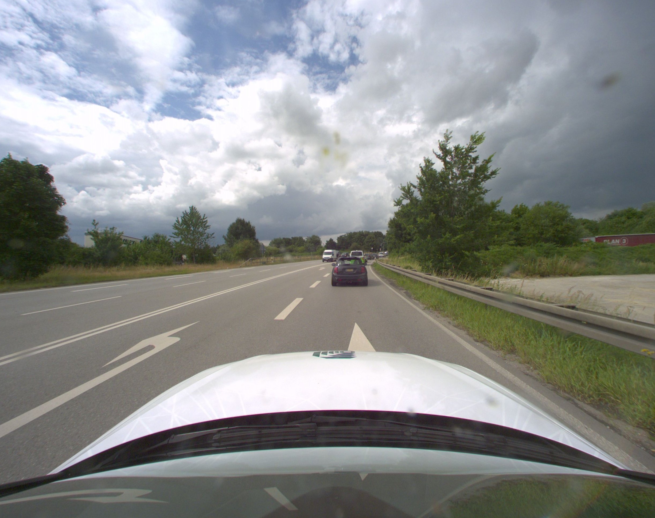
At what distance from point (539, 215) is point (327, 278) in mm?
43412

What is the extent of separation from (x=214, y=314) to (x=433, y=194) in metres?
12.3

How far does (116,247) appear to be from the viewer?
2947 centimetres

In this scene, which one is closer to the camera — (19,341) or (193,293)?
(19,341)

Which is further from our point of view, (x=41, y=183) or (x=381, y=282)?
(x=41, y=183)

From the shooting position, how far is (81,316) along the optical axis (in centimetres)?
690

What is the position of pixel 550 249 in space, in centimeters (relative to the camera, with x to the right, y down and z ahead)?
(2878, -125, 3310)

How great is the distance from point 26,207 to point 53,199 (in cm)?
147

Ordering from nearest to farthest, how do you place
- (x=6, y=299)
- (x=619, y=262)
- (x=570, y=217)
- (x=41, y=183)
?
(x=6, y=299) < (x=41, y=183) < (x=619, y=262) < (x=570, y=217)

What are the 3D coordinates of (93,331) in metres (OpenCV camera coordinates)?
(-4.83, 1.47, 5.45)

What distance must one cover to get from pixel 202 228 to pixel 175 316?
3825 centimetres

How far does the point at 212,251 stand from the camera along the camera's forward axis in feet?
142

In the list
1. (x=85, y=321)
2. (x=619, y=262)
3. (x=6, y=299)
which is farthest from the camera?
(x=619, y=262)

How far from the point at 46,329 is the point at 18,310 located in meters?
3.69

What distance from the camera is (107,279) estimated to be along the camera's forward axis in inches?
738

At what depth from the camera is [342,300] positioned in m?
8.56

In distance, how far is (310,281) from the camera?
49.5ft

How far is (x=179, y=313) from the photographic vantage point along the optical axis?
7009mm

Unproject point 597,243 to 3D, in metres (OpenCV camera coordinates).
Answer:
(35.96, -1.99, 34.08)

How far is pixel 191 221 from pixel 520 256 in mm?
45839

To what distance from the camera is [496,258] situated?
104 ft

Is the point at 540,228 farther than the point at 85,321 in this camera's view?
Yes

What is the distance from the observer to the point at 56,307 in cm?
826
